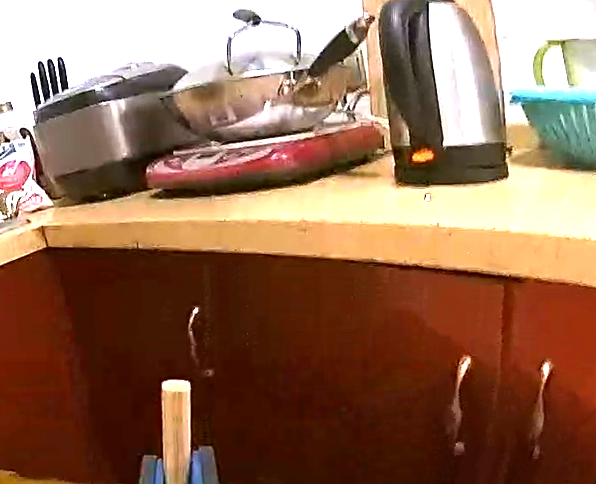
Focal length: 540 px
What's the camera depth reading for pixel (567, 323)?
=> It's roughly 42 centimeters from the lens.
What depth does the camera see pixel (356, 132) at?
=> Pixel (356, 132) sits about 85 centimeters away.
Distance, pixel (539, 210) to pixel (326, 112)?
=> About 44 centimeters.
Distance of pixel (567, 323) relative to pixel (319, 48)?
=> I get 84 centimeters.
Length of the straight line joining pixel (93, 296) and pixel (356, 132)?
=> It's about 50 centimeters.
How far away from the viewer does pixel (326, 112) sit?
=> About 84 centimeters from the camera.
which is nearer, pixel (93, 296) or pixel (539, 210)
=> Pixel (539, 210), I think.
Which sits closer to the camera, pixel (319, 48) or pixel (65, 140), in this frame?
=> It's pixel (65, 140).
